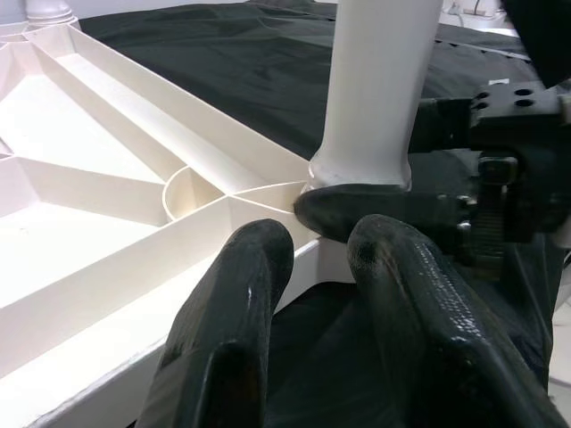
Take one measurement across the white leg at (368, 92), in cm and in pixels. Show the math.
Physical size: about 3.2 cm
Edge pixels: (330, 86), (417, 101)
Apparent size = sqrt((417 - 330)^2 + (101 - 86)^2) = 88 px
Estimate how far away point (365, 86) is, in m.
0.125
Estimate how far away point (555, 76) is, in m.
0.105
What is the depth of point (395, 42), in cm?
11.6
